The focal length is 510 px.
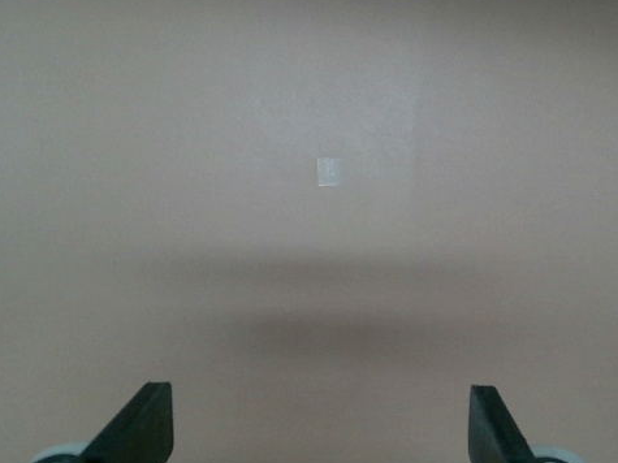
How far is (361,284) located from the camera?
554 mm

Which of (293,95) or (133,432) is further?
(293,95)

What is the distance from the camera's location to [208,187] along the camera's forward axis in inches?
21.73

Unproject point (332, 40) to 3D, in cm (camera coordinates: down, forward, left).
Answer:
(-20.4, 52.9, -2.5)

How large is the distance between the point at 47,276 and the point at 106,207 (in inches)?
3.88

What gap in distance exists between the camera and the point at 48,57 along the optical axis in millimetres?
546

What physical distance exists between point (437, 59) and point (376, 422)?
15.98 inches

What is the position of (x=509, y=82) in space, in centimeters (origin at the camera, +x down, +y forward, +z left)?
(-16.2, 52.3, -21.8)

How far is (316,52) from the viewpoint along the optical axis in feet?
1.74

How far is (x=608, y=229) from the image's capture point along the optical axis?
1.752ft

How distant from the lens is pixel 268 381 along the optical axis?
0.57 m

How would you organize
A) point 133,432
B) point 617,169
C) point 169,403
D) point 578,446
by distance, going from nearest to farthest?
1. point 133,432
2. point 169,403
3. point 617,169
4. point 578,446

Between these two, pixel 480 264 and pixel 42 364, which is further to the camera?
pixel 42 364

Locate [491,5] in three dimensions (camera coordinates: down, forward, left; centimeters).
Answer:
(-24.4, 51.6, -19.6)

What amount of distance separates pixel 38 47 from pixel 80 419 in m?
0.40

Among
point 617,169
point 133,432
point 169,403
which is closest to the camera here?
point 133,432

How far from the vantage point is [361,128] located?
0.54m

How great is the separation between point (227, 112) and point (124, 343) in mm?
276

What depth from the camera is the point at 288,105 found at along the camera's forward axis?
21.19 inches

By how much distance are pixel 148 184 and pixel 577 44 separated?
48.9 cm

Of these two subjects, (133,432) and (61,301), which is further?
(61,301)

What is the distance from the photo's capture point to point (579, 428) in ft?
1.83

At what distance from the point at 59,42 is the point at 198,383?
39.4 centimetres
